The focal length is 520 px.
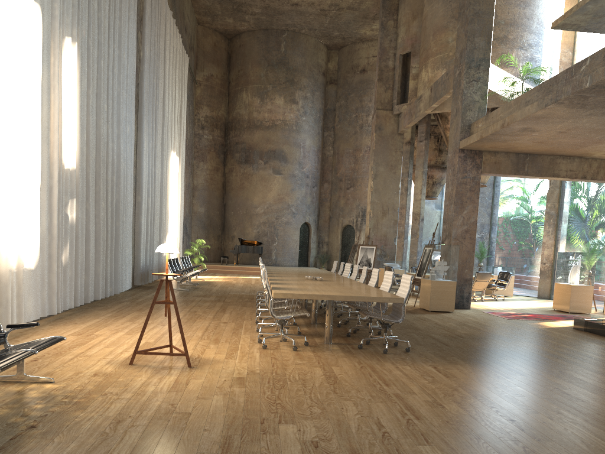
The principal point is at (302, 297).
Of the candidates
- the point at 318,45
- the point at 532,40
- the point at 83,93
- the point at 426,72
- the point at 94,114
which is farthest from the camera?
the point at 318,45

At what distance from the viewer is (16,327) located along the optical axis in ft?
14.9

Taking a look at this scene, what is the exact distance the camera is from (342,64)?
26519 millimetres

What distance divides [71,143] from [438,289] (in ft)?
26.1

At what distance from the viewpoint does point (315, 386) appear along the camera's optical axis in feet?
16.2

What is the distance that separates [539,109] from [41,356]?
28.0 feet

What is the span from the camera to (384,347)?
7.12m

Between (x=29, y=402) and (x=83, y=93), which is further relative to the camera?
(x=83, y=93)

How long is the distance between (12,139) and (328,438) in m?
5.49

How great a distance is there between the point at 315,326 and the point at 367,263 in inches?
370

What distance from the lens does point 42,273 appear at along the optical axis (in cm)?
765

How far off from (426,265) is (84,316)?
144 feet

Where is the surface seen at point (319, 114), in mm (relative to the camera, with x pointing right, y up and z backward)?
(853, 9230, -26306)

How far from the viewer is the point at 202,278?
62.7 feet

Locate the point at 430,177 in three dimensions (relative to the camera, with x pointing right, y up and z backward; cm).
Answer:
(525, 493, -2132)

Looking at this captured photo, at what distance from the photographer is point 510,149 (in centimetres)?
1224

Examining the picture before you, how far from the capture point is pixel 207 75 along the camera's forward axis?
25107 millimetres

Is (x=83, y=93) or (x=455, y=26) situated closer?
(x=83, y=93)

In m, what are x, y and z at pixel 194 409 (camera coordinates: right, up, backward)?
(-0.85, -0.88, -4.09)

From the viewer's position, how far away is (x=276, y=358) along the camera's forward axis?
20.0 feet

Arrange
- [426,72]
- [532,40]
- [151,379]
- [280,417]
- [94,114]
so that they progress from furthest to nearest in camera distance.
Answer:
[426,72], [532,40], [94,114], [151,379], [280,417]

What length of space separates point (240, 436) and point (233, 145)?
954 inches

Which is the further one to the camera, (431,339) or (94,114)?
(94,114)
